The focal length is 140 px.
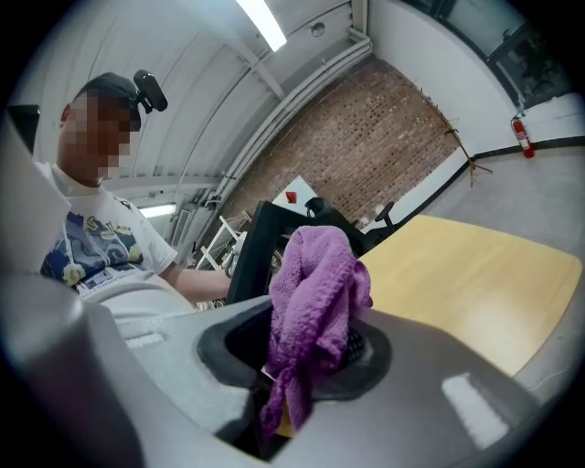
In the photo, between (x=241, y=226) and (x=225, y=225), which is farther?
(x=241, y=226)

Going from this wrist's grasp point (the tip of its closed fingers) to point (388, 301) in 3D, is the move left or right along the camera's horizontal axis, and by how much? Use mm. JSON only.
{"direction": "right", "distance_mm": 237}

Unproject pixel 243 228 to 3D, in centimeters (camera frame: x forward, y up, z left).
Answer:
(258.6, 4.7, 103.5)

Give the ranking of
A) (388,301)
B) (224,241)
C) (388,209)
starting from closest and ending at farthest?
(388,301) < (388,209) < (224,241)

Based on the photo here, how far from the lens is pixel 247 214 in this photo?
246.2cm

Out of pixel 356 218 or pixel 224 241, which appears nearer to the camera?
pixel 356 218

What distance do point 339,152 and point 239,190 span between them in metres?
1.85

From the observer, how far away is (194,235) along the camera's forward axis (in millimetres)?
2770

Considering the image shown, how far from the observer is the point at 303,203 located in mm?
1578

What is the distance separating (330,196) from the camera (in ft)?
6.62

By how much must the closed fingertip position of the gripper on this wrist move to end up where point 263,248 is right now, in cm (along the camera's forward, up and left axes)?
(4.2, 3.5, 2.9)

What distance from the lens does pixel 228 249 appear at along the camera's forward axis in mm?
2781

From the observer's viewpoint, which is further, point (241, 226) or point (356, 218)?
point (241, 226)

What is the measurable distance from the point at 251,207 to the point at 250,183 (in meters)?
0.45

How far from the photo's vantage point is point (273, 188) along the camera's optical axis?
2.25 m

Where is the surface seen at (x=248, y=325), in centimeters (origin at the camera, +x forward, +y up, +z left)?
(6.6, -5.3, 2.7)

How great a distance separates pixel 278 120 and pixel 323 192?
125.8 centimetres

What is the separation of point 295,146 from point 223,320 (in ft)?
7.71

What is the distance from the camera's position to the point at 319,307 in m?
0.07

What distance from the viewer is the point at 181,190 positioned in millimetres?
1856

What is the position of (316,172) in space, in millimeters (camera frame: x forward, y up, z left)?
(1987, 891, -296)

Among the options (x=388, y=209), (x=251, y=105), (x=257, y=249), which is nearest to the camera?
(x=257, y=249)

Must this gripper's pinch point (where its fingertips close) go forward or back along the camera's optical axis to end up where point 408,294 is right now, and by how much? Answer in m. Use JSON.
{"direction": "forward", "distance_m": 0.154}

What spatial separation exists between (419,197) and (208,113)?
3.02 metres

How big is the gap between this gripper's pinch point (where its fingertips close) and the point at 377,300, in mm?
339

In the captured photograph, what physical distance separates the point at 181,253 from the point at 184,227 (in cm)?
150.0

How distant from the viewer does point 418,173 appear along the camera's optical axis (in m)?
1.54
